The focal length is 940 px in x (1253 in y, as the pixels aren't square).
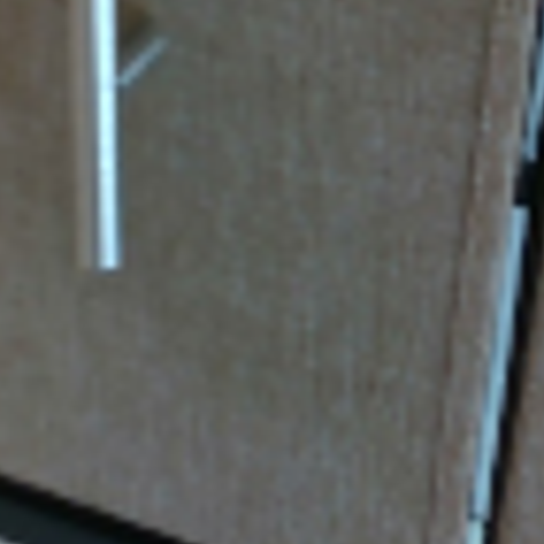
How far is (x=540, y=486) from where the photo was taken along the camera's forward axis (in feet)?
0.84

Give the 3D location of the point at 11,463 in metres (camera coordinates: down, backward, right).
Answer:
(0.048, -0.309, -0.087)

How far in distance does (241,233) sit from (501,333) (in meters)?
0.07

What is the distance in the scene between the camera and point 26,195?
0.27 m

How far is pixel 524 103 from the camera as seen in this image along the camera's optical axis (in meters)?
0.23

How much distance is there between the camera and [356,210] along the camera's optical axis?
9.64 inches

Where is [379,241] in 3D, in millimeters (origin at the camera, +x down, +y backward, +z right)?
(-6, -246, 28)

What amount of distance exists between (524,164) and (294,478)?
96 millimetres

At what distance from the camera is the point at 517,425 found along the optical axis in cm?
25.3

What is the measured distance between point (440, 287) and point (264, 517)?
0.265 feet

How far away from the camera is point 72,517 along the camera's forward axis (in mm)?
309

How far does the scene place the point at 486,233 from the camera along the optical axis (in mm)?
237

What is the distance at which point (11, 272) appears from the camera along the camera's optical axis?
283mm

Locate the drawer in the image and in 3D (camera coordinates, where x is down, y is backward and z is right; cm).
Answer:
[302,249], at (-0.5, -25.3, 0.8)

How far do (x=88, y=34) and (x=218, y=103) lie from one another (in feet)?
0.12
